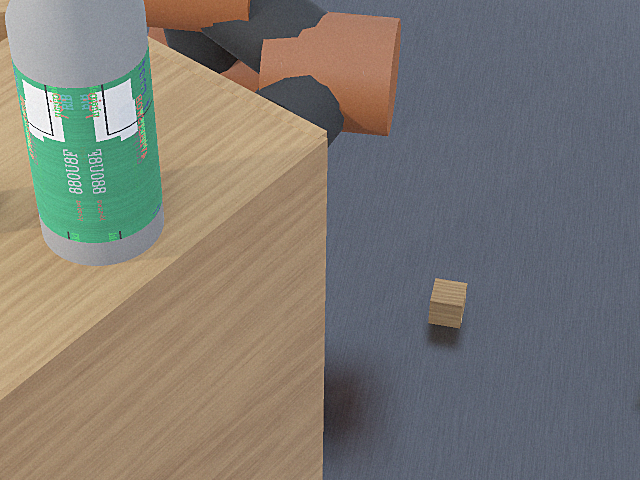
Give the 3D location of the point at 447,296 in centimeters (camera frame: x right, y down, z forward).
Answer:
(11.7, 5.2, 134.2)

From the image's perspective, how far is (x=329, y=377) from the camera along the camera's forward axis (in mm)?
1311

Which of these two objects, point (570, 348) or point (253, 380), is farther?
point (570, 348)

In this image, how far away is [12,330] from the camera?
0.65 metres

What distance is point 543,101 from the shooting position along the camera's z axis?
1.59 metres

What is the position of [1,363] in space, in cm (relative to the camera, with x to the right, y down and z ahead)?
(-13.9, 5.4, 63.5)

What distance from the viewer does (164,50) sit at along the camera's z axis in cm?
79.5

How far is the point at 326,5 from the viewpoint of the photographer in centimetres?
171.8

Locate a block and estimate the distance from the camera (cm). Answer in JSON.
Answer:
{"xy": [447, 303], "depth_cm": 133.6}

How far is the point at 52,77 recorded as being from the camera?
602 millimetres

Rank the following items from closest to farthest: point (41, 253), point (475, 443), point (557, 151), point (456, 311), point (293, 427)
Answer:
point (41, 253) → point (293, 427) → point (475, 443) → point (456, 311) → point (557, 151)

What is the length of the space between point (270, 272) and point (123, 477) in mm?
129

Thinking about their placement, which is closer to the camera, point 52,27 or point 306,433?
point 52,27

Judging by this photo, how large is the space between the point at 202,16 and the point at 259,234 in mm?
522

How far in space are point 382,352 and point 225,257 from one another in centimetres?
63.1

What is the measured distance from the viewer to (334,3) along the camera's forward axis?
1.72m

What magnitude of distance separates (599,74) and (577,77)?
0.03 m

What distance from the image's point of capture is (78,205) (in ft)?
2.14
